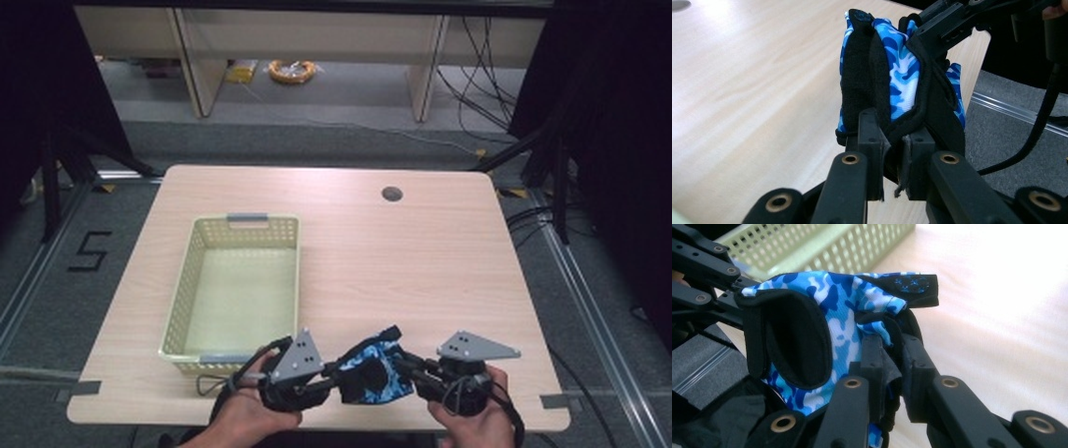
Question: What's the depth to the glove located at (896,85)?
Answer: The glove located at (896,85) is at a depth of 9.2 centimetres.

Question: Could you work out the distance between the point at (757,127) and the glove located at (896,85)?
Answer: The Euclidean distance from the point at (757,127) to the glove located at (896,85) measures 18.5 centimetres.

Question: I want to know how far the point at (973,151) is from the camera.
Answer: The distance from the camera to the point at (973,151) is 102.3 centimetres.

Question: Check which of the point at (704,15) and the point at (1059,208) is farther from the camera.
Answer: Of the two, the point at (704,15) and the point at (1059,208), the farther is the point at (704,15).

